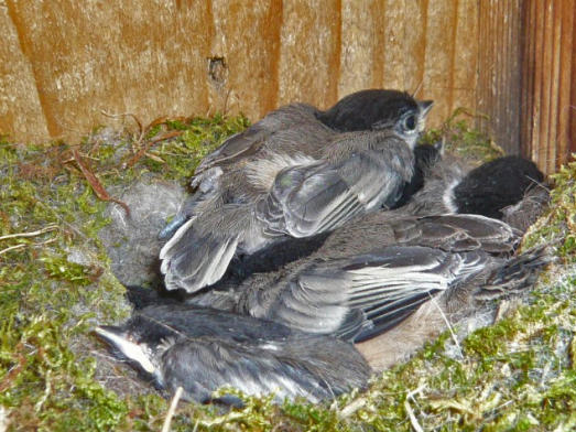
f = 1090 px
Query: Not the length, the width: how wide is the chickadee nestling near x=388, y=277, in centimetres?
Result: approximately 3.4 cm
